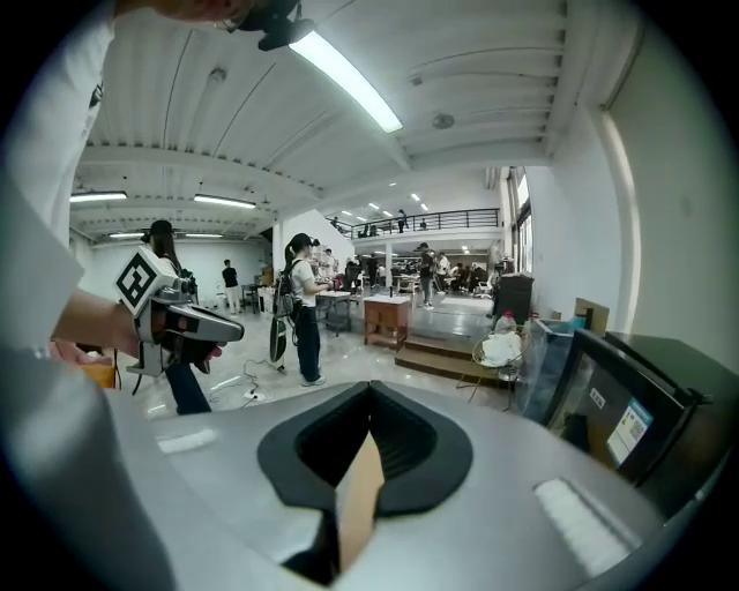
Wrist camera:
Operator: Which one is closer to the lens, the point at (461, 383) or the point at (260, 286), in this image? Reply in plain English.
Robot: The point at (461, 383) is in front.
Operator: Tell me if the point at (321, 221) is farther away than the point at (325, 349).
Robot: Yes.
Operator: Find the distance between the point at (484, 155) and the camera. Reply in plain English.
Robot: The depth is 1.65 m.
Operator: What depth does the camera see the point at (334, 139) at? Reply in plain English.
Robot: 1.72 m from the camera.
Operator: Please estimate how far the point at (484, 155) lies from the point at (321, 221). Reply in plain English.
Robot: It comes to 4.34 m.
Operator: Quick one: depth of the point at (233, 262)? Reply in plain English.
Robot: I'd estimate 4.93 m.
